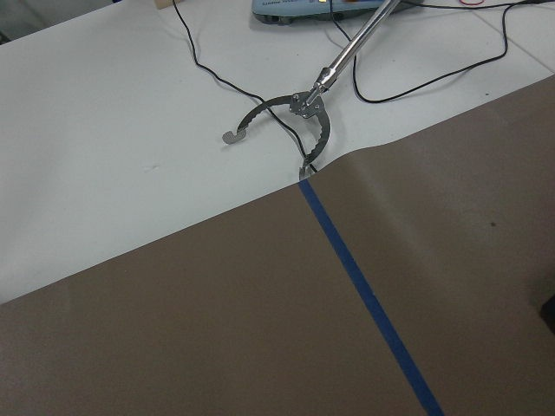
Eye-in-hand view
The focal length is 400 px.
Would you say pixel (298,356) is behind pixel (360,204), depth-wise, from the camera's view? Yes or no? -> no
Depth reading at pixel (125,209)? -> around 0.530 meters
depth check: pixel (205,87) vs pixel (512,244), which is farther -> pixel (205,87)
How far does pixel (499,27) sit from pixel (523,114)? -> around 0.324 meters
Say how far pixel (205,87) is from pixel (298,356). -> around 0.484 meters
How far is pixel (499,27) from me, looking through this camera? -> around 0.624 meters
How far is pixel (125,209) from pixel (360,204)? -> around 0.323 meters
